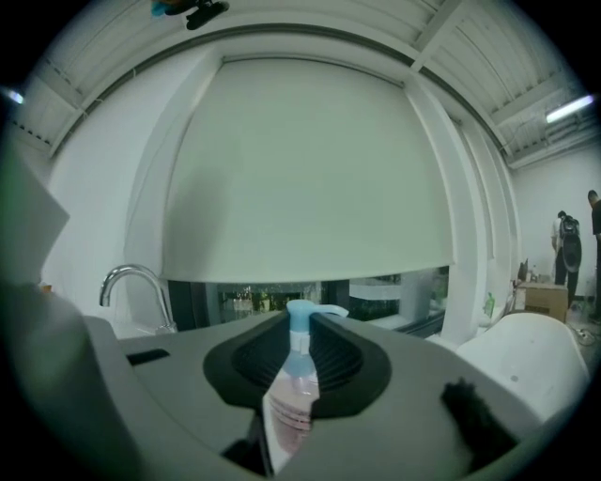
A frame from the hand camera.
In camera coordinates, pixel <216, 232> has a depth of 0.50 meters.
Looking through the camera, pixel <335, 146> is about 0.57 meters away.
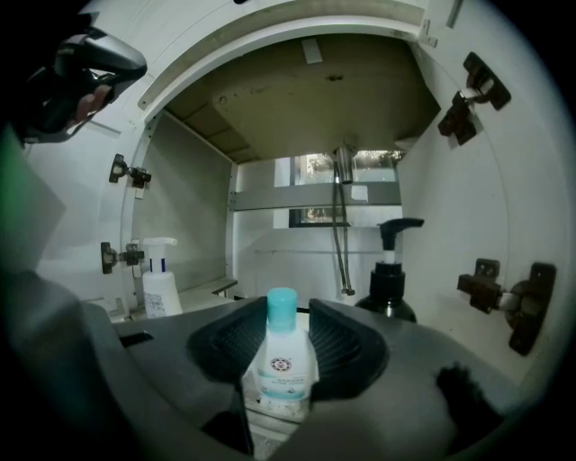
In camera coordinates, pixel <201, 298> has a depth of 0.32 meters.
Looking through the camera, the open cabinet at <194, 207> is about 0.39 meters away.
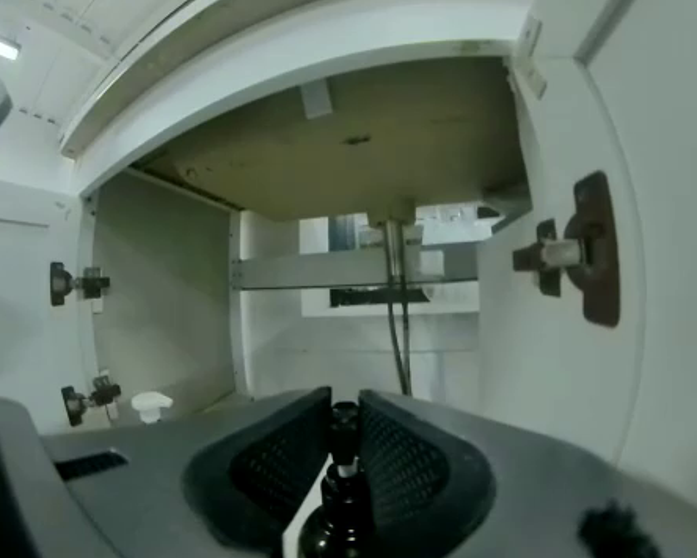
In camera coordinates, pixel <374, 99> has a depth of 0.17 meters.
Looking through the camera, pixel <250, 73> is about 0.14 meters away.
